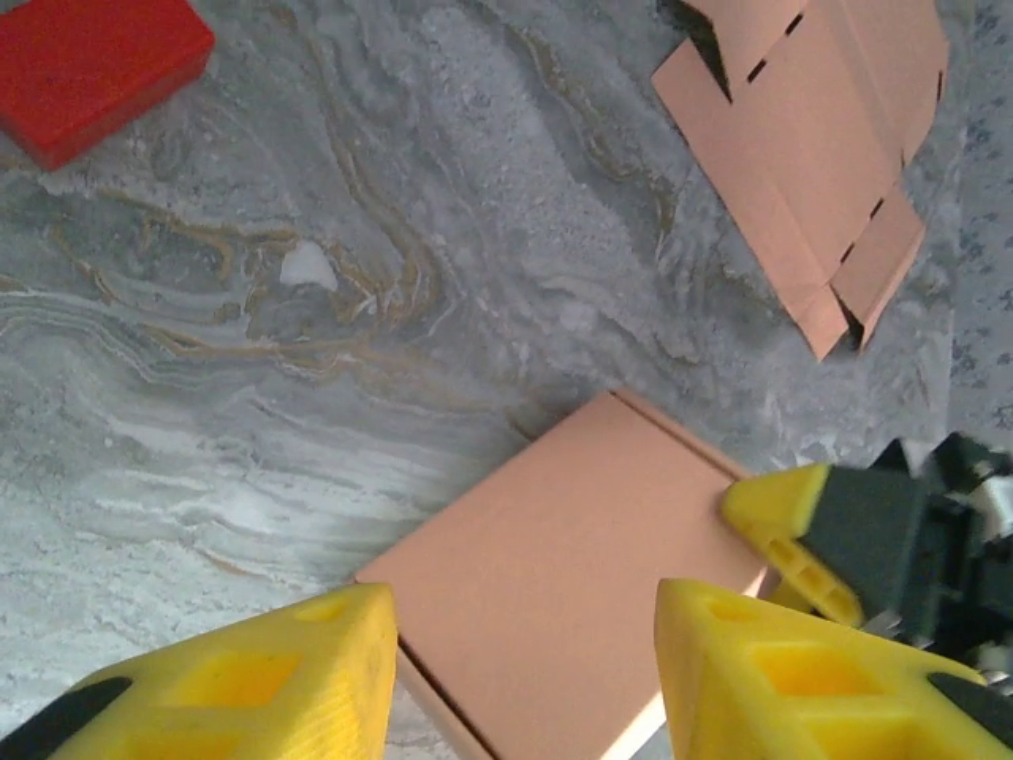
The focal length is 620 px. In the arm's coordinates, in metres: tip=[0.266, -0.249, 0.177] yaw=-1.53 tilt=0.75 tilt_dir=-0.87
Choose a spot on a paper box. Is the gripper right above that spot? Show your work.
Paper box: at (526, 586)
Going straight down, the gripper lands at: (257, 470)
Offset right in the picture ≈ 0.079 m
Offset up in the picture ≈ -0.042 m
Picture right, in the arm's axes = (cos(yaw), sin(yaw)) = (cos(-1.53), sin(-1.53)) = (0.041, -0.999)
Picture up, in the arm's axes = (-sin(yaw), cos(yaw)) = (0.999, 0.041)
Move = offset right · picture right + offset up · picture up = 0.079 · (0.041, -0.999) + (-0.042) · (0.999, 0.041) = (-0.039, -0.081) m
New position = tip + move = (0.266, -0.249) + (-0.039, -0.081) = (0.227, -0.330) m
Length of the move = √((-0.039)² + (-0.081)²) = 0.090 m
Lined up (within 0.02 m)? 0.090 ≥ 0.02, so no
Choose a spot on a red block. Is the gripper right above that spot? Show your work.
Red block: at (86, 64)
Going straight down, the gripper lands at: (257, 470)
Offset right in the picture ≈ -0.051 m
Offset up in the picture ≈ 0.120 m
Picture right, in the arm's axes = (cos(yaw), sin(yaw)) = (cos(-1.53), sin(-1.53)) = (0.041, -0.999)
Picture up, in the arm's axes = (-sin(yaw), cos(yaw)) = (0.999, 0.041)
Move = offset right · picture right + offset up · picture up = -0.051 · (0.041, -0.999) + 0.120 · (0.999, 0.041) = (0.118, 0.056) m
New position = tip + move = (0.266, -0.249) + (0.118, 0.056) = (0.384, -0.193) m
Length of the move = √(0.118² + 0.056²) = 0.131 m
Lined up (within 0.02 m)? 0.131 ≥ 0.02, so no
